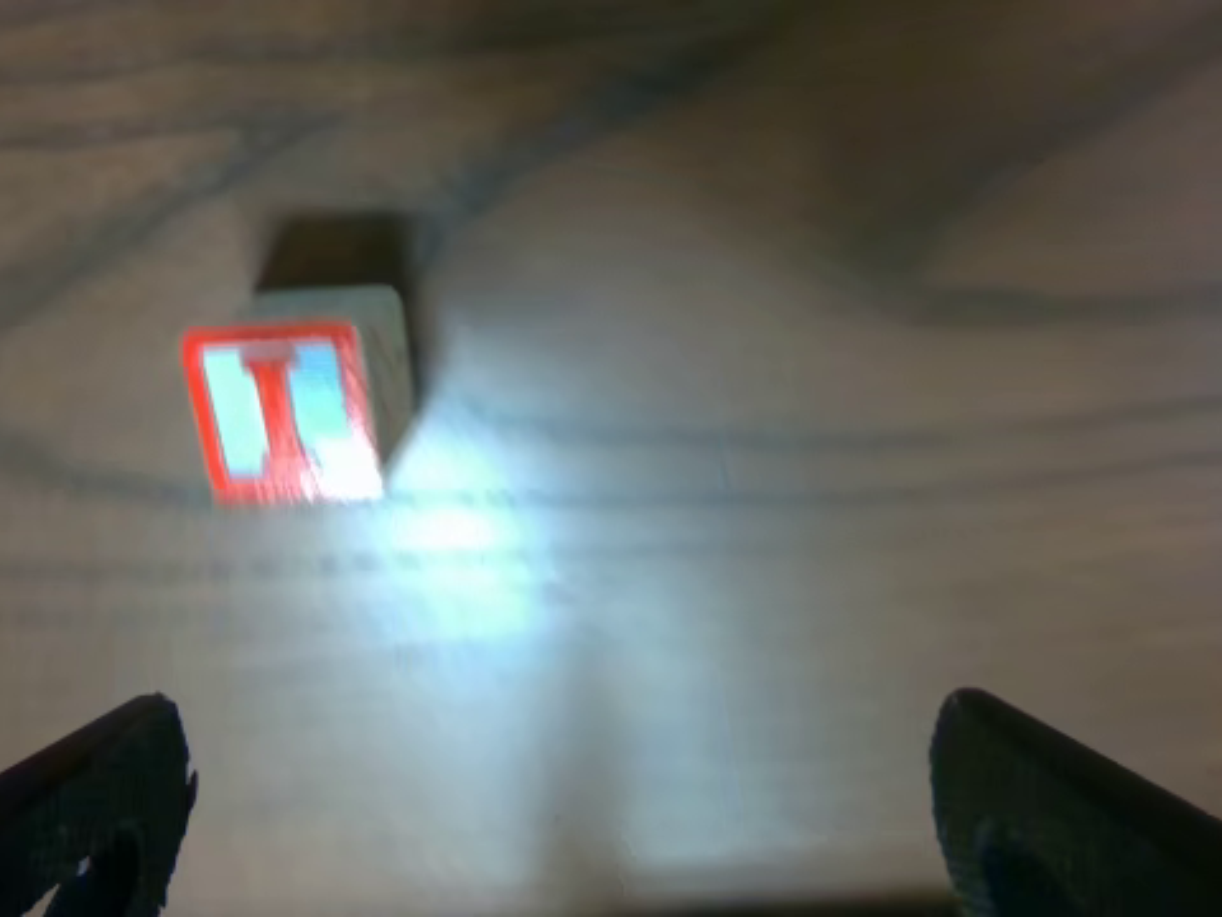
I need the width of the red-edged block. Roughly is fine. About 1 inch.
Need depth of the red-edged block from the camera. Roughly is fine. About 5 inches.
